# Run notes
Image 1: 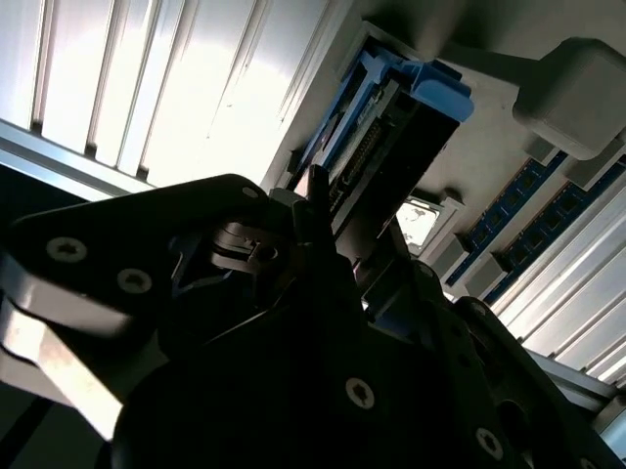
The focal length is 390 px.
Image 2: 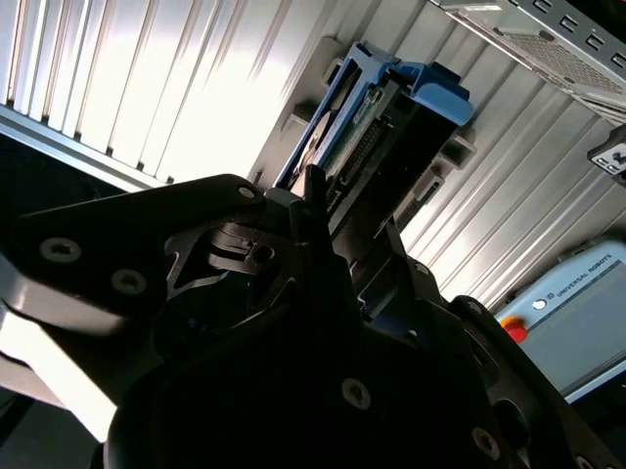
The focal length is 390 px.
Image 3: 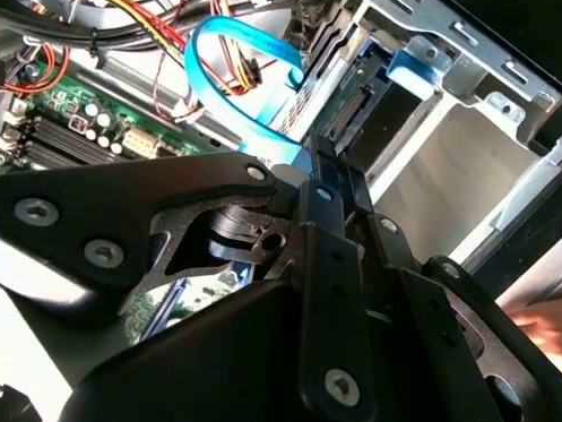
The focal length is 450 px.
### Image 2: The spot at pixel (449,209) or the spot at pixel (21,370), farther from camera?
The spot at pixel (449,209).

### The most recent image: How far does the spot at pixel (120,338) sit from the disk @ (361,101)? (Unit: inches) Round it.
About 5 inches.

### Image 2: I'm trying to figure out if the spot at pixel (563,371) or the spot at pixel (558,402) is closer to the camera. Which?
The spot at pixel (558,402).

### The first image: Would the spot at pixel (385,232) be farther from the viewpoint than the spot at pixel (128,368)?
Yep.

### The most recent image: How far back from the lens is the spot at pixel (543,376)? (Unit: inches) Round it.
About 4 inches.

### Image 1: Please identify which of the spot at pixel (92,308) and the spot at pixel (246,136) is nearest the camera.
The spot at pixel (92,308).

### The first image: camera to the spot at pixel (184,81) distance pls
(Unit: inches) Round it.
About 10 inches.

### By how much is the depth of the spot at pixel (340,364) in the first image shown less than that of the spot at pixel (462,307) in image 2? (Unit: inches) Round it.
2 inches.

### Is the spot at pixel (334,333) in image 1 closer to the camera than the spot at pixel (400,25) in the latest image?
Yep.

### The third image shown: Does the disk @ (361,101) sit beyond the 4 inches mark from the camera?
Yep.

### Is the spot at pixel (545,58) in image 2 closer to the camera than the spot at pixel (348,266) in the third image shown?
Nope.

